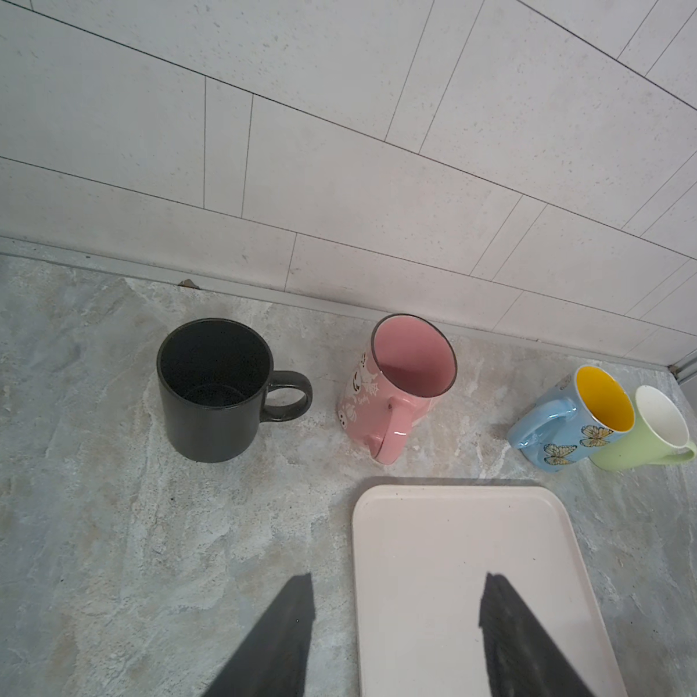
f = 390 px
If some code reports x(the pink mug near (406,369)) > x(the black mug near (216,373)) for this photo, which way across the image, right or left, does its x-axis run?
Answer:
right
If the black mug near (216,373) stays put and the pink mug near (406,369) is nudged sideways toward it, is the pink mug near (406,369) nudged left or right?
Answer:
left
